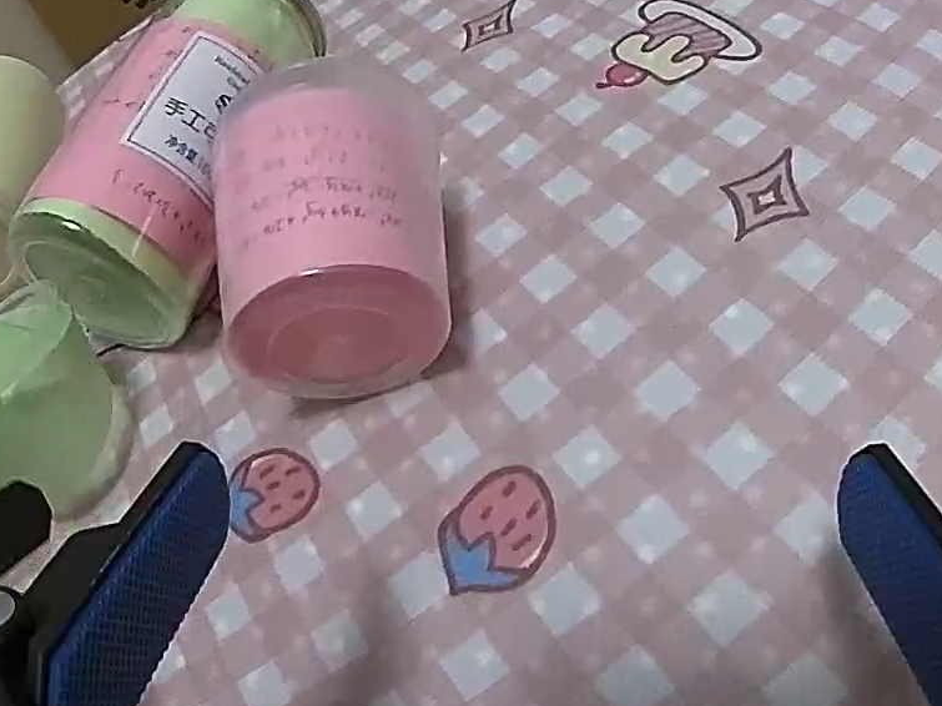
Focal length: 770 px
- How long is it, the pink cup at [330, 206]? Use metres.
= 0.091
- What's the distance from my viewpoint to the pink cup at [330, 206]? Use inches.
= 6.8
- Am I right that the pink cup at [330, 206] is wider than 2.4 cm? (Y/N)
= Y
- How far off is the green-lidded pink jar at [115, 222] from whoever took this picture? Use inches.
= 7.8
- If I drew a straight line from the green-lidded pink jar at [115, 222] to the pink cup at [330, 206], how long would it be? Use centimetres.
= 7.7
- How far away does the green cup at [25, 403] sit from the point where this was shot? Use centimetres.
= 17.6
